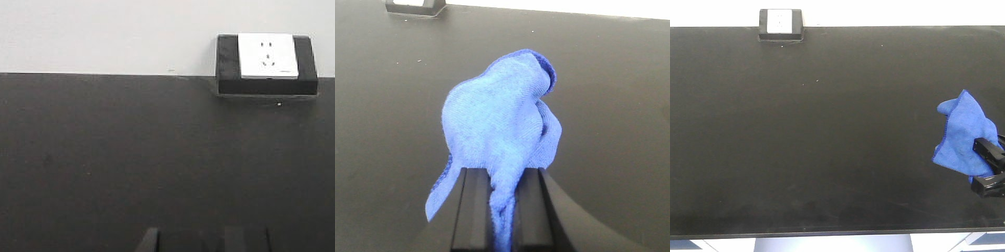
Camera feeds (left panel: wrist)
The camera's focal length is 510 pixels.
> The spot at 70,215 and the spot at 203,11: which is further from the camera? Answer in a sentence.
Checking the spot at 70,215 against the spot at 203,11, the farther from the camera turns out to be the spot at 203,11.
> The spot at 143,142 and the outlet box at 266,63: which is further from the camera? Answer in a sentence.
Checking the spot at 143,142 against the outlet box at 266,63, the farther from the camera turns out to be the outlet box at 266,63.
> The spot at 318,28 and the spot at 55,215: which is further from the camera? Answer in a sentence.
Checking the spot at 318,28 against the spot at 55,215, the farther from the camera turns out to be the spot at 318,28.
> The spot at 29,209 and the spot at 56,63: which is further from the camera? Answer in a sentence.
Checking the spot at 29,209 against the spot at 56,63, the farther from the camera turns out to be the spot at 56,63.
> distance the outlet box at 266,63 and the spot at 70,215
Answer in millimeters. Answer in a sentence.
Measured in 3D, the distance from the outlet box at 266,63 to the spot at 70,215 is 409 millimetres.
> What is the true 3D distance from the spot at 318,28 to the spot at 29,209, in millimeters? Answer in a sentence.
Taking depth into account, the spot at 318,28 and the spot at 29,209 are 535 millimetres apart.
